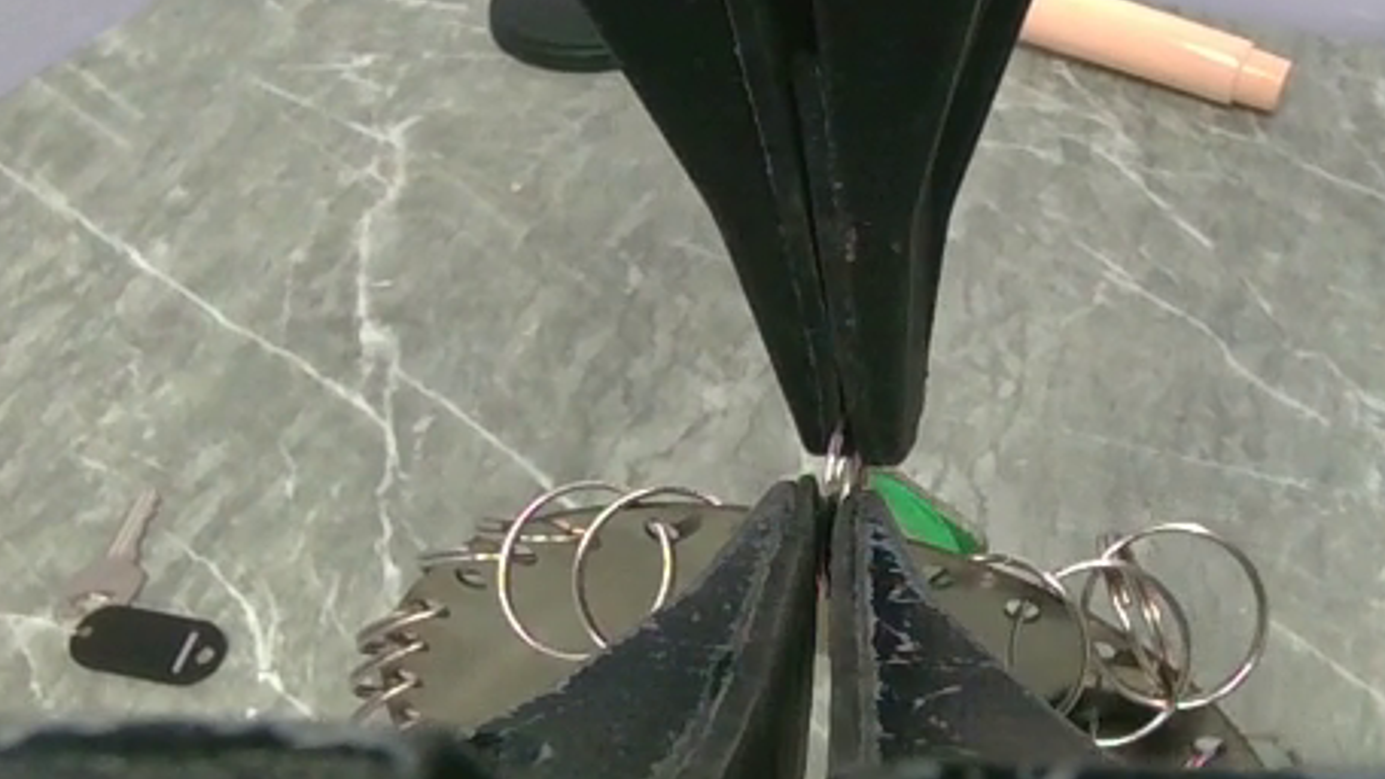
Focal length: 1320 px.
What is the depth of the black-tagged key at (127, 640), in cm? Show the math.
Physical size ≈ 4.9 cm
Edge pixels: (73, 631), (222, 658)
Size in the image = √((222 - 73)² + (658 - 631)²) = 151 px
Distance = focal length × physical size / size in the image = 1320 × 4.9 / 151 = 42.8 cm
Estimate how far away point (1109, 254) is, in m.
0.552
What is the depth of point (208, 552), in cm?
44.1
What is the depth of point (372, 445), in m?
0.475
